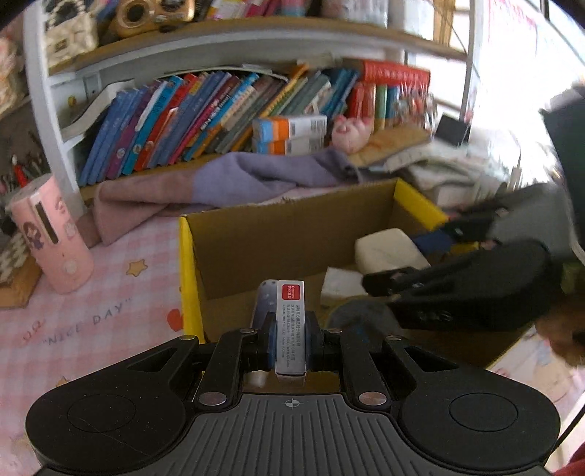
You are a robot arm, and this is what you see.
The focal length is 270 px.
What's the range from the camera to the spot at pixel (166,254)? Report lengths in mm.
Roughly 363 mm.
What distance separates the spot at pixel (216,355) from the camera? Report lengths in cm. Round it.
It's about 8 cm away.
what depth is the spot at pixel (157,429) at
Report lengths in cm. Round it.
Close to 4 cm.
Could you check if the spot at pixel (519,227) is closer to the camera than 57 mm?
No.
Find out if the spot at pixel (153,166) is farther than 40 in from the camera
No.
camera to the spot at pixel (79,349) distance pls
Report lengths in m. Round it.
About 0.24 m from the camera.
